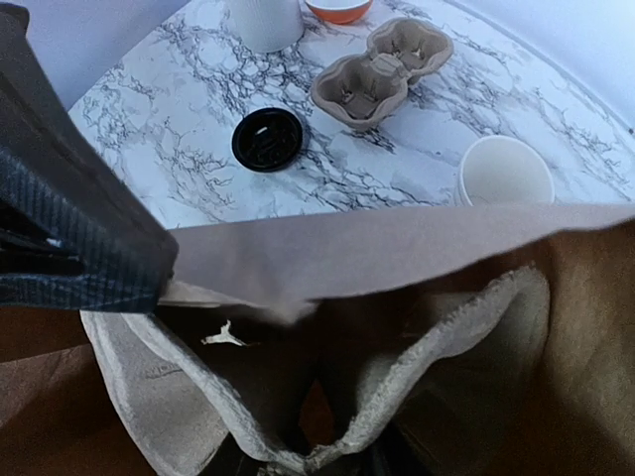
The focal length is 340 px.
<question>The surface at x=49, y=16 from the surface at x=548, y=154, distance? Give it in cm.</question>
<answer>about 84.8 cm</answer>
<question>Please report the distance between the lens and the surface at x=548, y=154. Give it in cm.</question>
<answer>about 37.3 cm</answer>
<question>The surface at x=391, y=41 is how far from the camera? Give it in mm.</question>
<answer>about 420 mm</answer>
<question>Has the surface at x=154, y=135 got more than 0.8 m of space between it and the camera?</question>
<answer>no</answer>
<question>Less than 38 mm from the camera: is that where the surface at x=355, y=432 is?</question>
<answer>no</answer>
